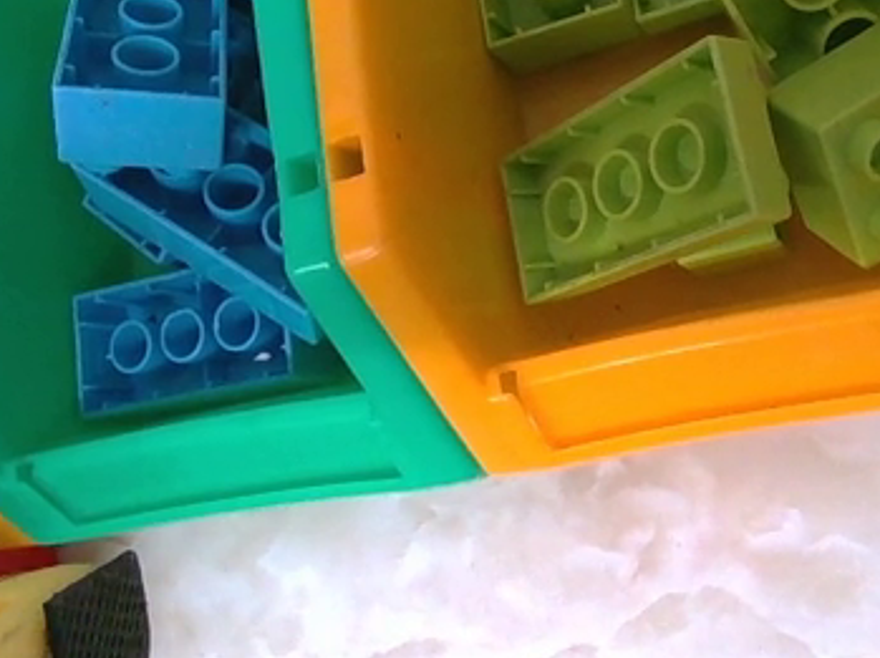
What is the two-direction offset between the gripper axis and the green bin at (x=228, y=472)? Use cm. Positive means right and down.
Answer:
(-6.6, 6.8)
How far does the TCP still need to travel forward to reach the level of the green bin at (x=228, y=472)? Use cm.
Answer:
10.5
